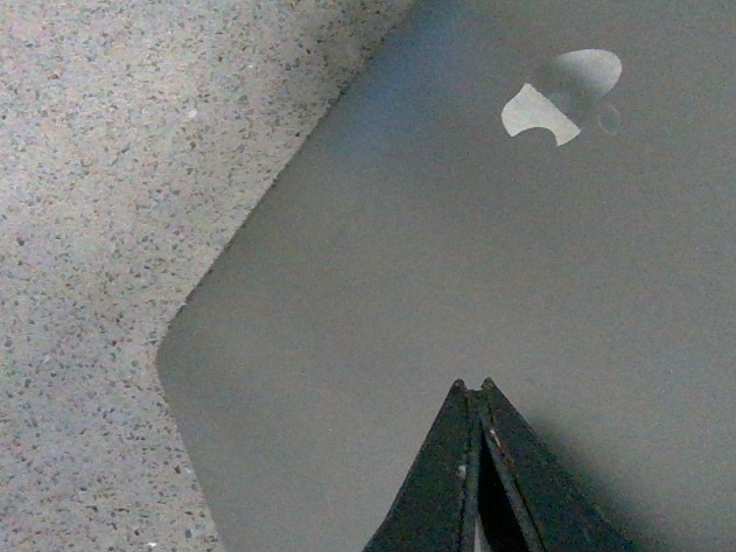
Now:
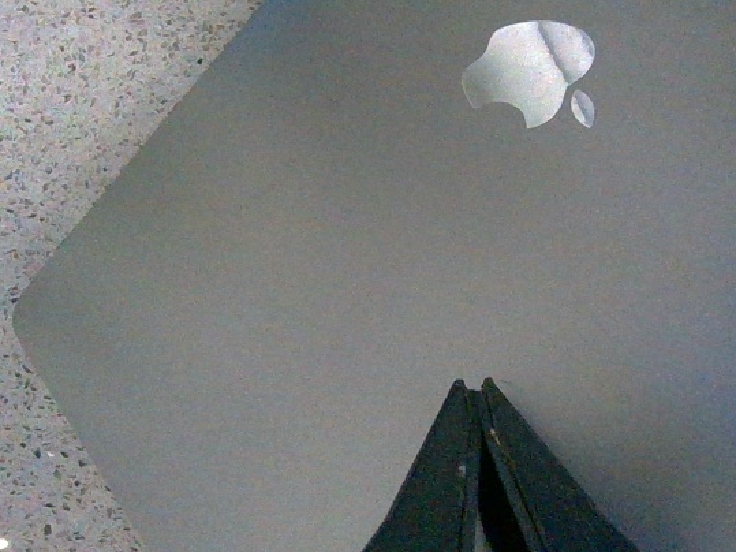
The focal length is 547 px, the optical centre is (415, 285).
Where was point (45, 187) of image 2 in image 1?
[175, 247]
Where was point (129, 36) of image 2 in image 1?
[237, 116]
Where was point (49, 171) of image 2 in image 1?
[177, 233]
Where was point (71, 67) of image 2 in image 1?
[192, 145]
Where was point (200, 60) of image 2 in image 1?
[297, 134]
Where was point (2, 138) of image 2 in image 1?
[138, 207]
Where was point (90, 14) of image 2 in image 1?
[206, 99]
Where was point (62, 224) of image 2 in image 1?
[189, 278]
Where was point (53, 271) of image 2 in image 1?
[184, 317]
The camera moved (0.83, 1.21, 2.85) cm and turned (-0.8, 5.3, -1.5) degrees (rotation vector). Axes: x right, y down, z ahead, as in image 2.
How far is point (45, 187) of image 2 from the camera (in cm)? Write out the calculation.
Same point in image 1: (175, 247)
Lens distortion: small
Corrected for the turn = (175, 247) rotated by (0.8, -5.3, 1.5) degrees = (113, 230)
Disparity in x = 113 − 45 = 68 px
Pixels from centre = 113 − 415 = -302 px
Depth = (focal length × move right − pixels from centre × move ahead) / disparity = (547 × 0.83 − (-302) × 2.85) / 68 = (454.01 − (-860.7)) / 68 = 1314.71 / 68 = 19.3 cm
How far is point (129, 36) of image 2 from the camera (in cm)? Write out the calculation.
Same point in image 1: (237, 116)
Lens distortion: small
Corrected for the turn = (237, 116) rotated by (0.8, -5.3, 1.5) degrees = (183, 96)
Disparity in y = 96 − 36 = 60 px
Pixels from centre = 96 − 285 = -189 px
Depth = (focal length × move down − pixels from centre × move ahead) / disparity = (547 × 1.21 − (-189) × 2.85) / 60 = (661.87 − (-538.65)) / 60 = 1200.52 / 60 = 20.0 cm
